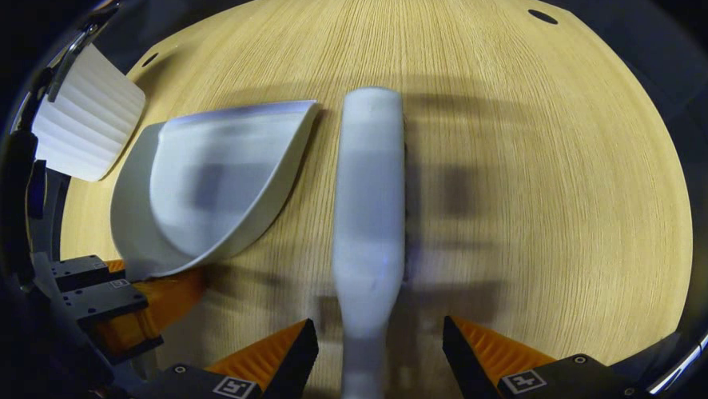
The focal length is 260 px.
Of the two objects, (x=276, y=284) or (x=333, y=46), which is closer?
(x=276, y=284)

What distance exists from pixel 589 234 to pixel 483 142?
110 millimetres

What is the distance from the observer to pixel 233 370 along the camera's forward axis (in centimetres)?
7.6

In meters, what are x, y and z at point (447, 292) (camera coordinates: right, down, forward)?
(0.055, 0.062, 0.135)

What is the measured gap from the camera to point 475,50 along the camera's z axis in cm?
18.7

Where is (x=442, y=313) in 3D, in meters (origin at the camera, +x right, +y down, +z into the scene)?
(0.052, 0.078, 0.133)

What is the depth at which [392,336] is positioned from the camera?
13.4 cm

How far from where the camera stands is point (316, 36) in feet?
0.75

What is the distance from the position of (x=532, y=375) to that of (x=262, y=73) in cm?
31.5

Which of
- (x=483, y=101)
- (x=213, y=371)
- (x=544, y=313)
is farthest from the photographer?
(x=483, y=101)

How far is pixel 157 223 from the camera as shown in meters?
0.19

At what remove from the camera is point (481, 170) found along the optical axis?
152mm

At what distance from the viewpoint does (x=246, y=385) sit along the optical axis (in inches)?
2.45

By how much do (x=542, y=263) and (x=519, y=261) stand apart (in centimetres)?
1.9

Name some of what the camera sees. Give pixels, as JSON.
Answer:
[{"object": "broom", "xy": [369, 239]}]

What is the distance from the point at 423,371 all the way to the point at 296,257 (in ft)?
0.39

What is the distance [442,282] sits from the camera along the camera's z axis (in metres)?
0.14

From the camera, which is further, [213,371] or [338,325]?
[338,325]
